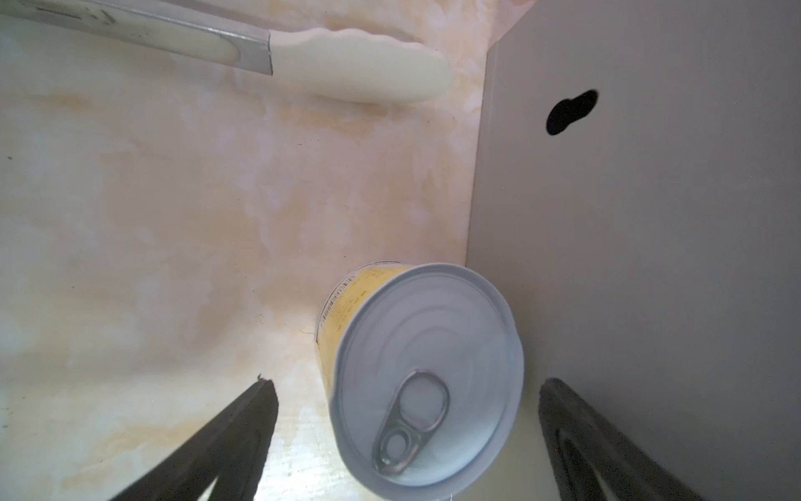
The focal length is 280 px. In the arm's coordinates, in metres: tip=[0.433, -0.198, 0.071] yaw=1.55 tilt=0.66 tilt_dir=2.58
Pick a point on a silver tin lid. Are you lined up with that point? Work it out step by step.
Silver tin lid: at (435, 324)
Where the gripper would land if it went straight down: (401, 398)
Gap right in the picture ~ 0.012 m
Gap up in the picture ~ 0.022 m
Picture right, in the arm's axes = (cos(yaw), sin(yaw)) = (cos(1.55), sin(1.55)) = (0.021, 1.000)
Picture up, in the arm's axes = (-sin(yaw), cos(yaw)) = (-1.000, 0.021)
Move = gap right * picture right + gap up * picture up = 0.012 * (0.021, 1.000) + 0.022 * (-1.000, 0.021) = (-0.022, 0.012) m
New position = tip + move = (0.433, -0.198) + (-0.022, 0.012) = (0.411, -0.186) m
Distance to move = sqrt((-0.022)**2 + 0.012**2) = 0.025 m
Lined up (within 0.02 m)? 0.025 >= 0.02, so no
